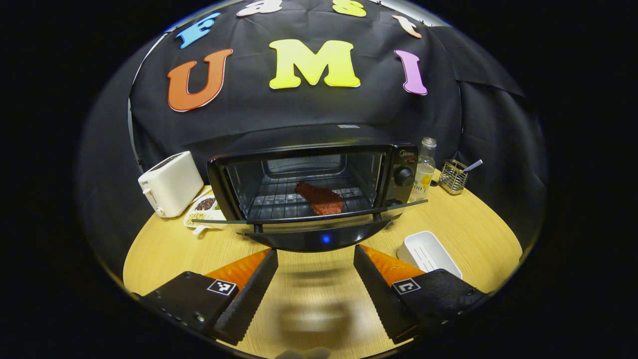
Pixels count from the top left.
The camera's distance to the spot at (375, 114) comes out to 55.2cm.
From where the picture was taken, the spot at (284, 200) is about 33.0cm away.
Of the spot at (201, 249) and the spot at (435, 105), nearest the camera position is the spot at (201, 249).
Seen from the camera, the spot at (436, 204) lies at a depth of 34.5cm.
